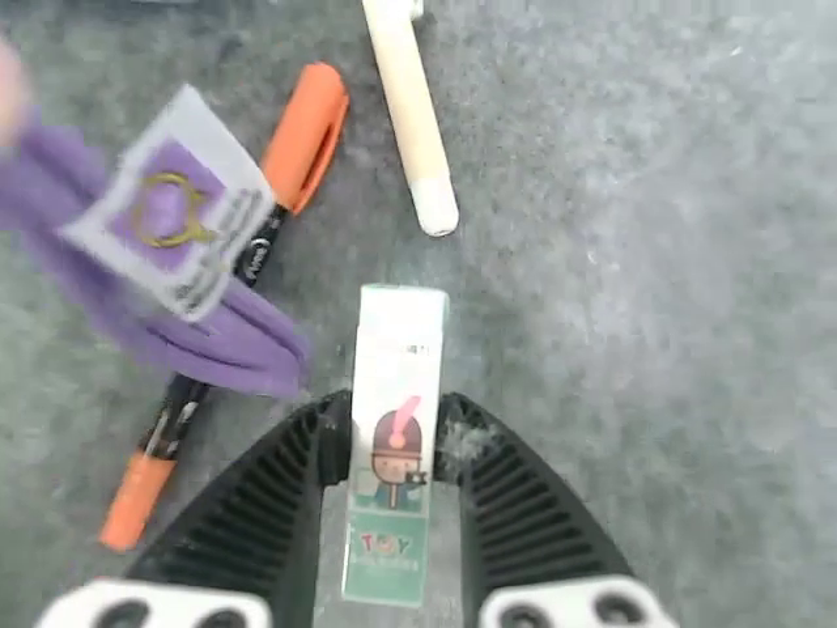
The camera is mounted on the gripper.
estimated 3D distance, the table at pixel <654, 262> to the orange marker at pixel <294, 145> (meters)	0.111
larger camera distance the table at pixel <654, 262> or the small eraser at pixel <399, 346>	table
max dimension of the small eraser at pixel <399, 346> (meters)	0.068
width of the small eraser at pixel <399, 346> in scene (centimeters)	1.7
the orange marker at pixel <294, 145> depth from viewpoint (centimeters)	16.3
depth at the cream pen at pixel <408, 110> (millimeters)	172
